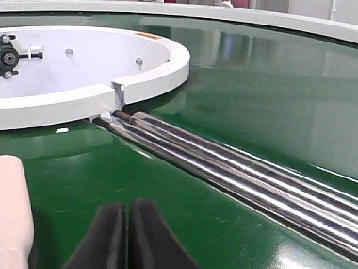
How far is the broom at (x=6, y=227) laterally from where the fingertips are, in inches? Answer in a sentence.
The TCP must translate sideways to align with the broom at (x=6, y=227), by 3.2 inches to the left.
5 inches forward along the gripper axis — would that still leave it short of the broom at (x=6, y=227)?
Yes.
